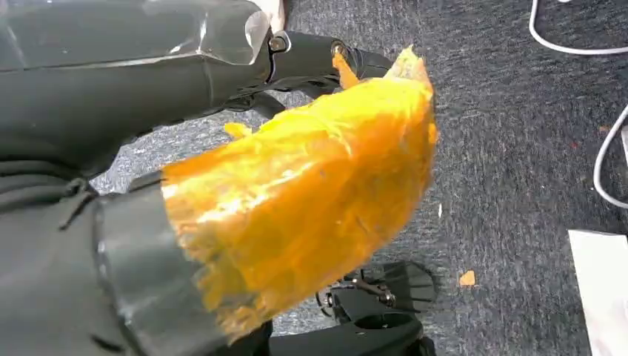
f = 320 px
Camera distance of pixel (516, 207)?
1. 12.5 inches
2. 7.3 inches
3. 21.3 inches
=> 3.
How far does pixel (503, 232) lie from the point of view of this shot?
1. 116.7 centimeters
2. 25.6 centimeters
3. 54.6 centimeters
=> 3.
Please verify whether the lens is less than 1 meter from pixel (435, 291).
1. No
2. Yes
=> 2.
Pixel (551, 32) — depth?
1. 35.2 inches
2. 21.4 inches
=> 2.
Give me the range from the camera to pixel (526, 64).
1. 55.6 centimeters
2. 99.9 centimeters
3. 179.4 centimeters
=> 1.
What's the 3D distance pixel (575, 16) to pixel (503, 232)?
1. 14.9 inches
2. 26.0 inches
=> 1.
